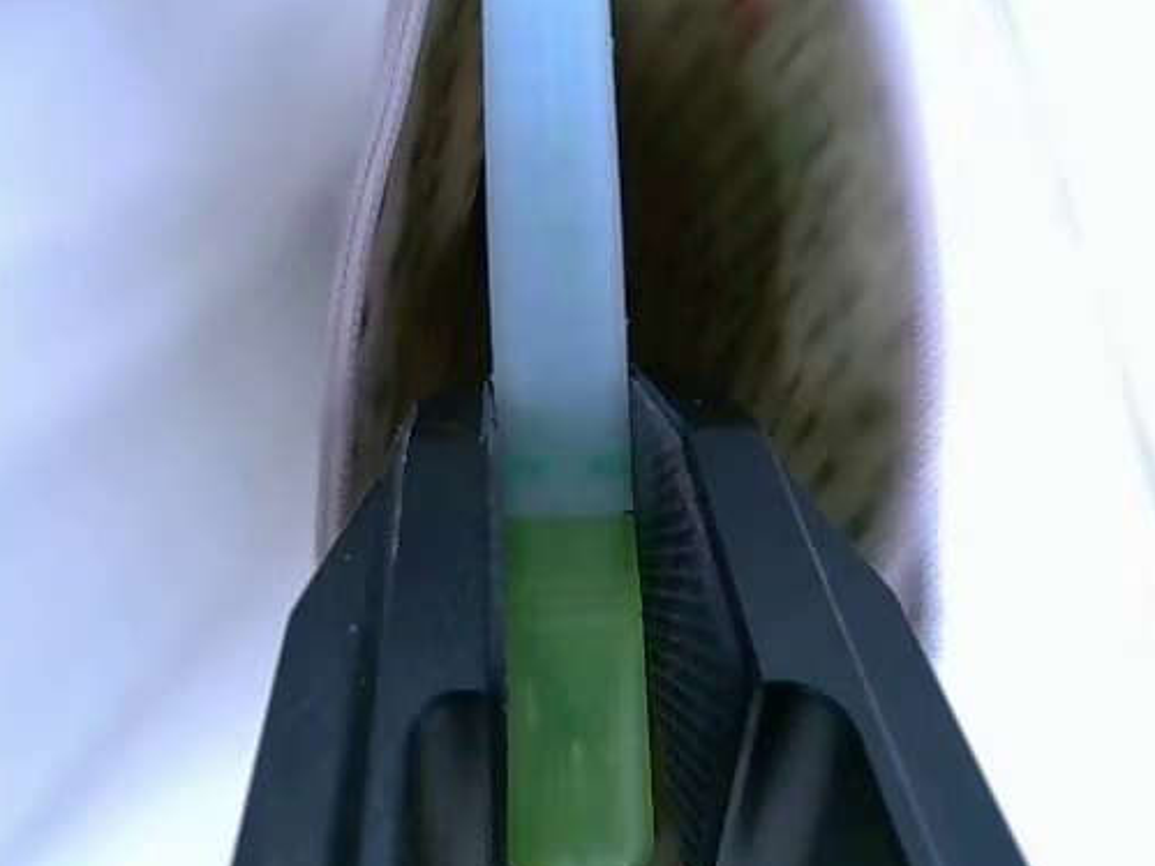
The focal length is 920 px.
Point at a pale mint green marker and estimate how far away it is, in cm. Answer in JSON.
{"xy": [580, 811], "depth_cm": 8.7}
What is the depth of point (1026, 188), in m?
0.292
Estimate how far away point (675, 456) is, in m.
0.076
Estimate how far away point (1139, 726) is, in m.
0.232
